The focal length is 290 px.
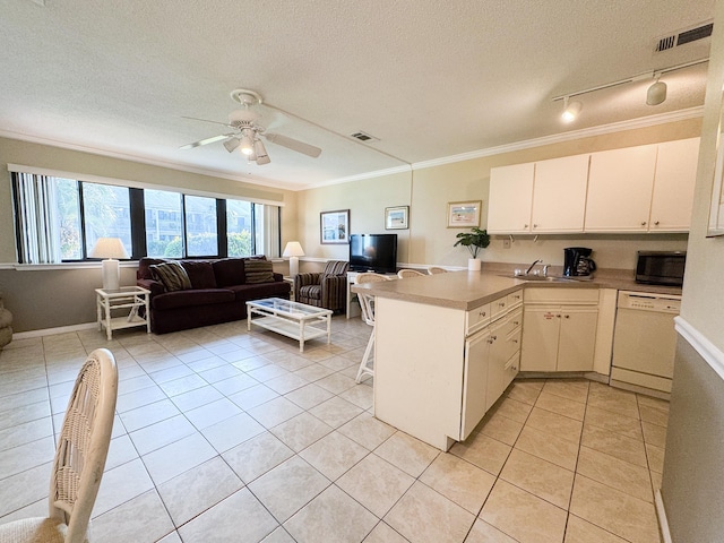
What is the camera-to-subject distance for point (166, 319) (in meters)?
3.78

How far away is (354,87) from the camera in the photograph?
2.33 meters

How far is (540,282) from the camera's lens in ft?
8.61

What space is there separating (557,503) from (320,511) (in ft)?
3.73

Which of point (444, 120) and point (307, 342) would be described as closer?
point (444, 120)

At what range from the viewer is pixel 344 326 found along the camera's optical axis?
171 inches

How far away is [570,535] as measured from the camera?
1245mm

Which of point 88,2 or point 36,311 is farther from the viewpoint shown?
point 36,311

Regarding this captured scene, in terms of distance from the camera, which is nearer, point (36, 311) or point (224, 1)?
point (224, 1)

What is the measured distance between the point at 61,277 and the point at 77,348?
1.21 metres

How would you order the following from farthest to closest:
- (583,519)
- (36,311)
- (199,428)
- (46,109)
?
(36,311) → (46,109) → (199,428) → (583,519)

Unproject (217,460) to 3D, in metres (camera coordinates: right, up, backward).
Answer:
(-0.81, -1.07, -1.62)

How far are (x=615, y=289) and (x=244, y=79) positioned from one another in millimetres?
3524

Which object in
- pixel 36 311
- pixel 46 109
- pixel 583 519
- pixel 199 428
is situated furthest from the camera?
pixel 36 311

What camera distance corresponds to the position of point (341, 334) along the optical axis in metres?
3.94

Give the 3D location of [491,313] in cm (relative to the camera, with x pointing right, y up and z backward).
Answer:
(86, -28, -192)

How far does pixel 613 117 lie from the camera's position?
9.00ft

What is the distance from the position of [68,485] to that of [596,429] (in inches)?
107

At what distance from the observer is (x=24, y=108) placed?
2770 mm

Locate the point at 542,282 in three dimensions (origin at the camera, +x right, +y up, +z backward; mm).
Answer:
(1642, -98, -2625)

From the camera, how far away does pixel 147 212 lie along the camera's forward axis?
450 centimetres

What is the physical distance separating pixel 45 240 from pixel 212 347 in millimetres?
2604

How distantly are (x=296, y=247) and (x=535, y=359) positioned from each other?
4443 millimetres
